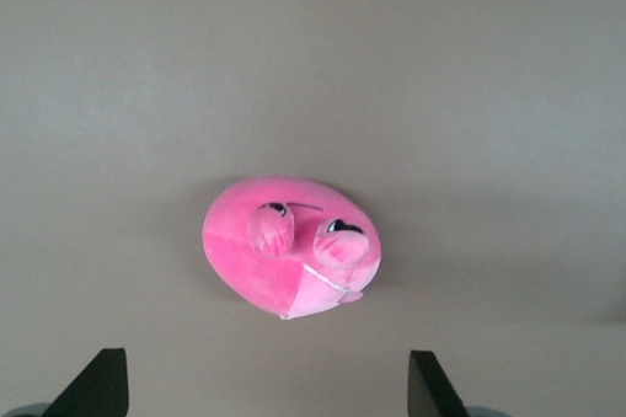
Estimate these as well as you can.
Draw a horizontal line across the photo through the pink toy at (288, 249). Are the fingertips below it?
yes
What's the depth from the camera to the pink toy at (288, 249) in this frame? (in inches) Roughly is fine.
17 inches
